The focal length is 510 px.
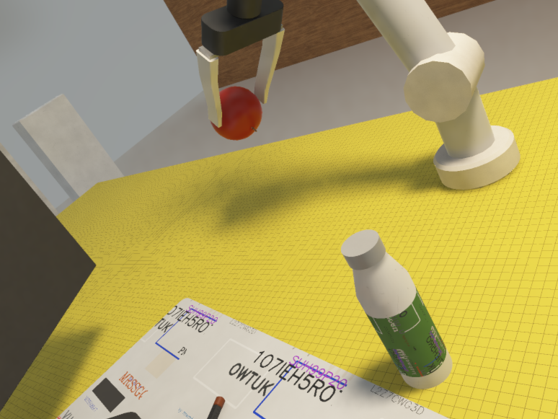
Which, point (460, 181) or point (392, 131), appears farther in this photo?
point (392, 131)

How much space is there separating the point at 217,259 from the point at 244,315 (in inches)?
6.97

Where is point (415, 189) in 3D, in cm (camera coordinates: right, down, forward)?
(18.0, -2.7, 66.8)

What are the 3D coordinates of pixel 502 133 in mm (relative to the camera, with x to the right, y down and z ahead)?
(267, -91, 605)

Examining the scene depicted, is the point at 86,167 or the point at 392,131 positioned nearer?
the point at 392,131

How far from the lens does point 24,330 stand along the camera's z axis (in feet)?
1.815

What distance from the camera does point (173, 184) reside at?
123.2cm

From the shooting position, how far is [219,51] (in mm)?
617

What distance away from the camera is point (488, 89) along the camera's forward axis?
224.8cm

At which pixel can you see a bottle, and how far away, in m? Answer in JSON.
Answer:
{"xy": [396, 311], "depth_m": 0.373}

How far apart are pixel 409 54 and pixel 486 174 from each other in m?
0.164

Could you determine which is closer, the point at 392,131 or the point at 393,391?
the point at 393,391

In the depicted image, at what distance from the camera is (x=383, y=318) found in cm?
37.8

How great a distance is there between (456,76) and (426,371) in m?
0.307

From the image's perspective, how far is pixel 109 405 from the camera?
607 millimetres

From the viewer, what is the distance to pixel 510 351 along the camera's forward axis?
400 mm

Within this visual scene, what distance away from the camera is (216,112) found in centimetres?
70.1

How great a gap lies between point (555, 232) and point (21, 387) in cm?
74.3
